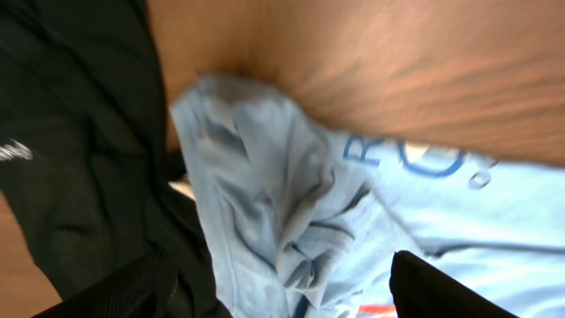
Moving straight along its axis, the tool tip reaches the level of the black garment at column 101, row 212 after 15.2 centimeters.
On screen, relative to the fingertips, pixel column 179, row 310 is lower.
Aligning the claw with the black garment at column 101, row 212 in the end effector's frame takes 17.5 centimeters left and 9.3 centimeters down.
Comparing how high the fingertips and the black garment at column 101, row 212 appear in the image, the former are lower.
